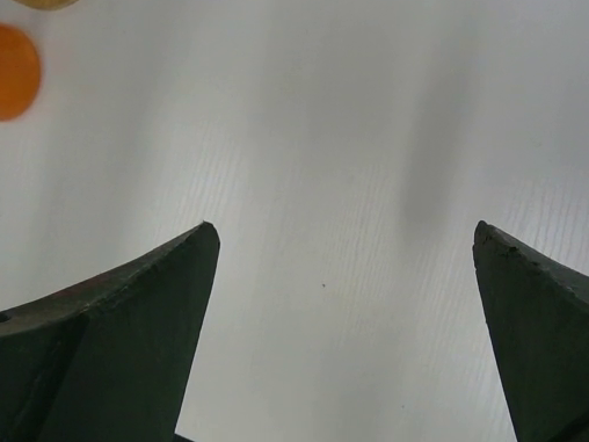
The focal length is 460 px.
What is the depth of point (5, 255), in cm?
41.0
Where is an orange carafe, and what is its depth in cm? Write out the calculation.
Location: (13, 60)
Endpoints: (13, 28), (13, 117)
Apparent span = 117 − 28 = 89 px
Physical span ≈ 7.9 cm
Distance = focal length × physical span ÷ apparent span = 460 × 7.9 ÷ 89 = 40.8 cm
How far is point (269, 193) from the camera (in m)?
0.357
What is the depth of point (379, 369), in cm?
33.8
